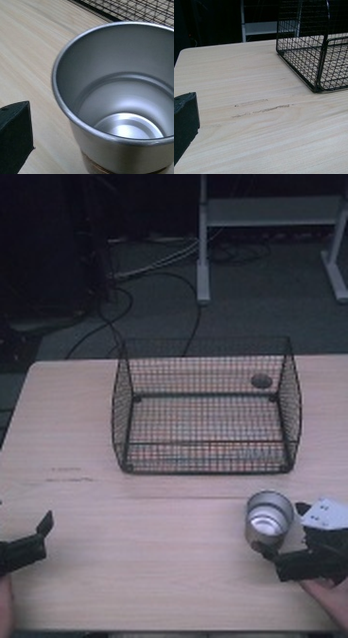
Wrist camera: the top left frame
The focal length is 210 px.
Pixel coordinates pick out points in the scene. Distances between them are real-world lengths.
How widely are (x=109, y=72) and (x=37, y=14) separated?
0.201 meters

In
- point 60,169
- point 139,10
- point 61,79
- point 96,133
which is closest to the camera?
point 96,133

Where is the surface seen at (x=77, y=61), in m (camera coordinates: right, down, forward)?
(-0.005, -0.015, 0.122)

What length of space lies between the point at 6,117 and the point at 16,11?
272 millimetres

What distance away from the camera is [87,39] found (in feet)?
0.397

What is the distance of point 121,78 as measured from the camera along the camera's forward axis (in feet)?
0.485

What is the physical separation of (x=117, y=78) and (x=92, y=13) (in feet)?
0.575

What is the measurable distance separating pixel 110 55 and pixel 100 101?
0.118 feet

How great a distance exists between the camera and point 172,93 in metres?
0.131

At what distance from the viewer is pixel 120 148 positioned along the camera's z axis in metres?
0.078

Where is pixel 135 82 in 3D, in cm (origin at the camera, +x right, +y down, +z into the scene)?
(3.6, -0.3, 14.7)

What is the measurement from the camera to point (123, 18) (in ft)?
0.907

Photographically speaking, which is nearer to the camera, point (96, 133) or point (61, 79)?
point (96, 133)

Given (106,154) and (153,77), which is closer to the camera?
(106,154)

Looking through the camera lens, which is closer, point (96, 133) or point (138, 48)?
point (96, 133)

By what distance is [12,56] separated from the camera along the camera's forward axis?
24.3cm

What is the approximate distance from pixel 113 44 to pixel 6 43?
6.83 inches

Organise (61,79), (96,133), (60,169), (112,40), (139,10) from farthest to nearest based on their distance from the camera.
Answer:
(139,10) → (60,169) → (112,40) → (61,79) → (96,133)

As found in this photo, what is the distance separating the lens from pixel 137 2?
30.1 cm

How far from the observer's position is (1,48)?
25.4 centimetres

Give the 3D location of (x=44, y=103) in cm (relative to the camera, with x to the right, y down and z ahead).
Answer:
(-3.8, 1.5, 19.3)

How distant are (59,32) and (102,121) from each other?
0.150 meters

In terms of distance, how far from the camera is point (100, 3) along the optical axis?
0.307 meters
